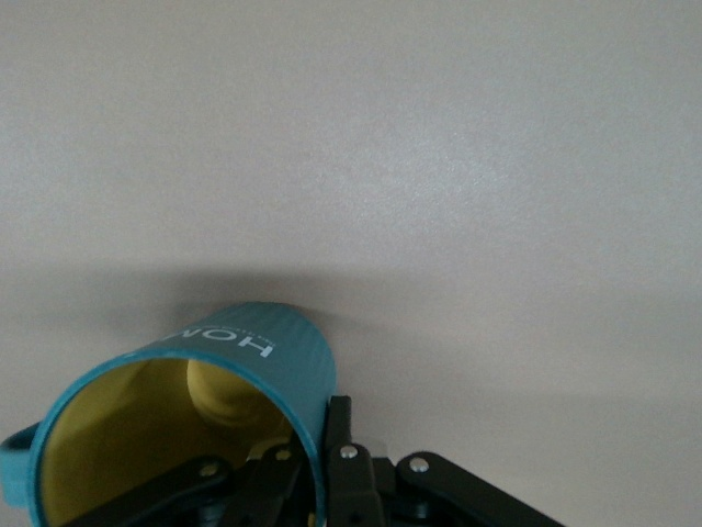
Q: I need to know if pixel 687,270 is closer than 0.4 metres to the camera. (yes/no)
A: yes
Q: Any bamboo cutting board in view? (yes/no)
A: no
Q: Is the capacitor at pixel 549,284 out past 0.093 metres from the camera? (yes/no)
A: I can't see the capacitor here.
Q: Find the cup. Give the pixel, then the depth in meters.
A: 188,422, 0.189 metres
